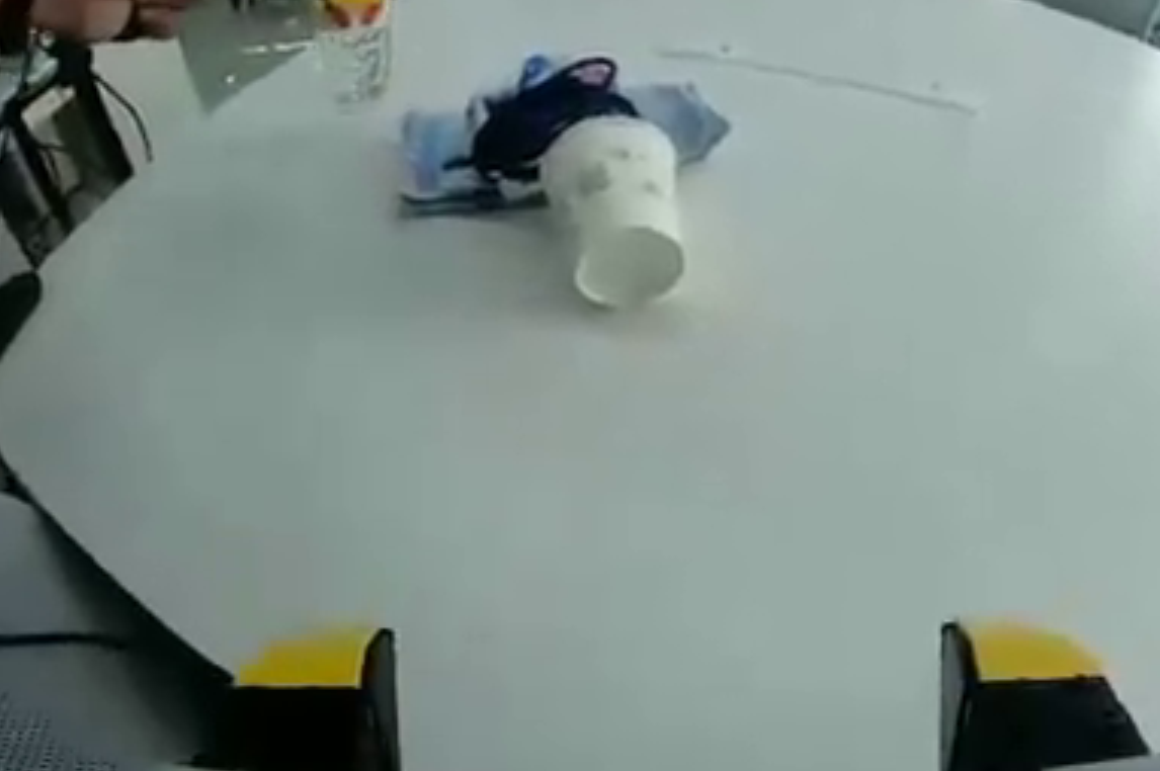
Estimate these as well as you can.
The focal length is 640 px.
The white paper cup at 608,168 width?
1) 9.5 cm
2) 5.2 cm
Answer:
2
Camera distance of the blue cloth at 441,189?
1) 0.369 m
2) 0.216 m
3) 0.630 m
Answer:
1
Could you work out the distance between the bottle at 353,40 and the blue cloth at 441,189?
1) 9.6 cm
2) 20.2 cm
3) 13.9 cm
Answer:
3
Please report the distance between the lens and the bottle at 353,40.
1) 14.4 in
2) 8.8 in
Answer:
1
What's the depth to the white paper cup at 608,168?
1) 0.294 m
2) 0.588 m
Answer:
1
